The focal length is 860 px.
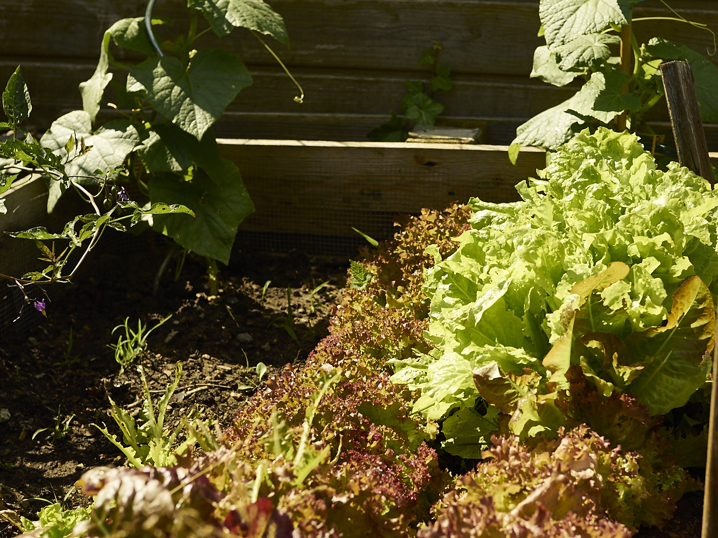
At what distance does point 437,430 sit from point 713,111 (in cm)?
158

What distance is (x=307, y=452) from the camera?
63.0 inches

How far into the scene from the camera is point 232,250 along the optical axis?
3.73 meters

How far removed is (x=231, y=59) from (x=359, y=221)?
89 centimetres

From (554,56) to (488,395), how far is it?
161 cm

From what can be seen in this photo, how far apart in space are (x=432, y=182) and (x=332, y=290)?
1.95ft

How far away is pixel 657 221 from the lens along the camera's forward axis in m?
2.23

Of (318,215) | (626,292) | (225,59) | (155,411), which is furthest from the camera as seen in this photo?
(318,215)

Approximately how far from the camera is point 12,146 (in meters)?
2.67

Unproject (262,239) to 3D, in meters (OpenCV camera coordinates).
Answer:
(-0.41, -0.13, 3.70)

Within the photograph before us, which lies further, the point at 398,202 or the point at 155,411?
the point at 398,202

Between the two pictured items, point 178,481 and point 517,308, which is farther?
point 517,308

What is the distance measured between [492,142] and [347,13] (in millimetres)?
866

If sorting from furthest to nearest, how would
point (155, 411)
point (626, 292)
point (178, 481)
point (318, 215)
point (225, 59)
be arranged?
1. point (318, 215)
2. point (225, 59)
3. point (155, 411)
4. point (626, 292)
5. point (178, 481)

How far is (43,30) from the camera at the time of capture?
13.2 feet

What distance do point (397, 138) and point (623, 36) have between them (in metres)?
1.13

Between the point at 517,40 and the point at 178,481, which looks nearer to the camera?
the point at 178,481

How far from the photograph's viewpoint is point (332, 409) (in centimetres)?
193

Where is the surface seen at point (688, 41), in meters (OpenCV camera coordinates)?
(1.40, -0.96, 3.61)

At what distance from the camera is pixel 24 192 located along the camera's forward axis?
3.18m

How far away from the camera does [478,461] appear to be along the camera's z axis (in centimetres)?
217

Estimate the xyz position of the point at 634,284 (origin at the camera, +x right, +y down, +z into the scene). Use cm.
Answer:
(65, 4, 200)

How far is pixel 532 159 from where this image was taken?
10.8 feet
